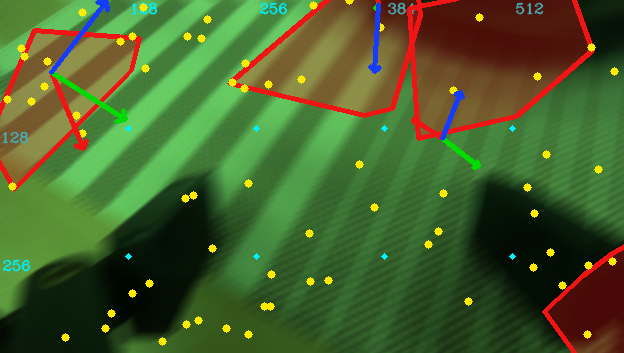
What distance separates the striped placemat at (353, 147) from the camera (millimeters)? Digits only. 119
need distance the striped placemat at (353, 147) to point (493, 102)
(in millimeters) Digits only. 64
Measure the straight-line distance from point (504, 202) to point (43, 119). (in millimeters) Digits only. 159
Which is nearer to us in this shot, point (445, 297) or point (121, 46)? point (445, 297)
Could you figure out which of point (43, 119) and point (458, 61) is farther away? point (458, 61)
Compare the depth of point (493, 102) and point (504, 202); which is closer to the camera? point (504, 202)
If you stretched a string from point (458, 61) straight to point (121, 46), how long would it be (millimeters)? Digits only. 150
